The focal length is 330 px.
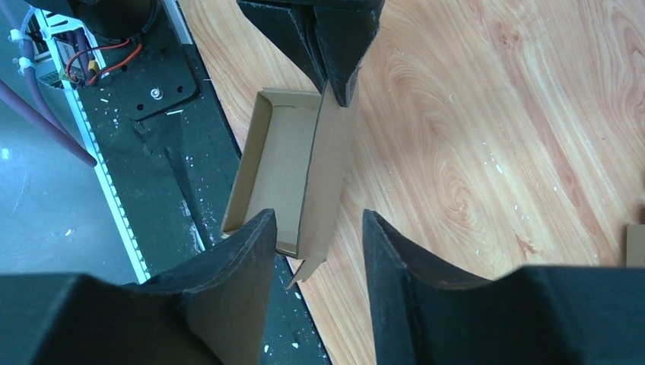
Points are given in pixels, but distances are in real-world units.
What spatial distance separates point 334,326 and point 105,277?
8.34 inches

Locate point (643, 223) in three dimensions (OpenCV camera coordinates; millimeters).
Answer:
(293, 39, 293)

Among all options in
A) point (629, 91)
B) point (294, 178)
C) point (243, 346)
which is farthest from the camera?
point (629, 91)

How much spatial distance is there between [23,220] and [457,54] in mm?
431

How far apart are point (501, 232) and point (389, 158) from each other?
121 mm

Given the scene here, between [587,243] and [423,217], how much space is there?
0.151 meters

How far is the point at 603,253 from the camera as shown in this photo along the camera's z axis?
292 millimetres

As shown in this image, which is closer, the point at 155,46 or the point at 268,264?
the point at 268,264

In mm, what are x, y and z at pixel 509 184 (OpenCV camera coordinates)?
(174, 3, 297)

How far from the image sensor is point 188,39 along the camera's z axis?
1.013ft

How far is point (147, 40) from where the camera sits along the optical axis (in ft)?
0.995

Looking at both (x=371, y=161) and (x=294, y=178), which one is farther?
(x=371, y=161)

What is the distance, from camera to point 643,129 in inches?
11.72

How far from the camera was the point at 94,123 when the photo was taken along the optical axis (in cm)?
30.1

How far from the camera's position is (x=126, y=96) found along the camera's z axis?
0.300 meters

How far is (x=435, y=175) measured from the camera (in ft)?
0.981

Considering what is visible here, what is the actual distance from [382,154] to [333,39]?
191 millimetres

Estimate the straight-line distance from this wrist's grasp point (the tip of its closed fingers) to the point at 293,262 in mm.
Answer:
158

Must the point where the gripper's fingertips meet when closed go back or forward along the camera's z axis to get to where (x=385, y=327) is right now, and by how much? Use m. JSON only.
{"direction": "back", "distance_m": 0.054}

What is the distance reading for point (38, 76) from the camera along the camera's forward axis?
0.306 meters

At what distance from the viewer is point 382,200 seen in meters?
0.299

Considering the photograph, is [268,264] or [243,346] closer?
[243,346]

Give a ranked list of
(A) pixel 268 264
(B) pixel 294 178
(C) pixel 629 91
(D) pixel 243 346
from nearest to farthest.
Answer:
(D) pixel 243 346
(A) pixel 268 264
(B) pixel 294 178
(C) pixel 629 91

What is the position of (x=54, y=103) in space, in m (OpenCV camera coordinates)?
(-0.249, -0.072, 0.304)

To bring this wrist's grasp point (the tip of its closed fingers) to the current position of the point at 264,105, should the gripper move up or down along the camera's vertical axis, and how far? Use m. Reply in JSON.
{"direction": "up", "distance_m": 0.086}

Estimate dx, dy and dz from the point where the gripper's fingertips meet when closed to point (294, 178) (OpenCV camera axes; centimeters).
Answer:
(-1.5, -2.0, 13.1)

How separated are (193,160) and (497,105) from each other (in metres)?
0.286
